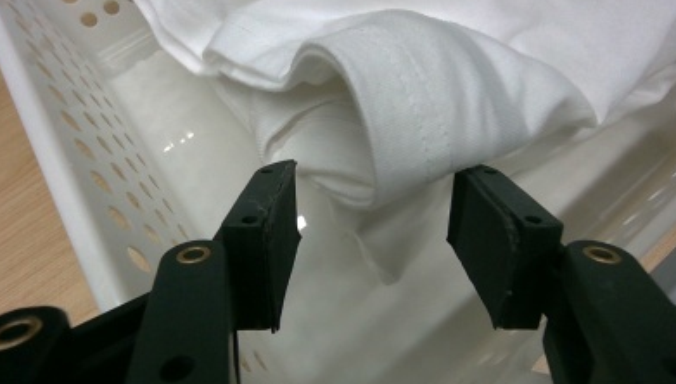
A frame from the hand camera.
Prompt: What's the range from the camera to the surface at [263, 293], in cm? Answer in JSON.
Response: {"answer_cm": 7.6}

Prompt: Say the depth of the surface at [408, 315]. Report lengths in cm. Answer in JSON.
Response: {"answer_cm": 15.1}

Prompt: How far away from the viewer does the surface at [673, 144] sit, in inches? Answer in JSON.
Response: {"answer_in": 6.6}

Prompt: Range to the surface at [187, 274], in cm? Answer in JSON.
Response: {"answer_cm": 6.5}

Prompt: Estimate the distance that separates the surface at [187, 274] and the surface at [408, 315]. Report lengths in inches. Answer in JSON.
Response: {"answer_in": 4.2}

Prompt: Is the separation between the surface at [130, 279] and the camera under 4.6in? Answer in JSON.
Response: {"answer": true}

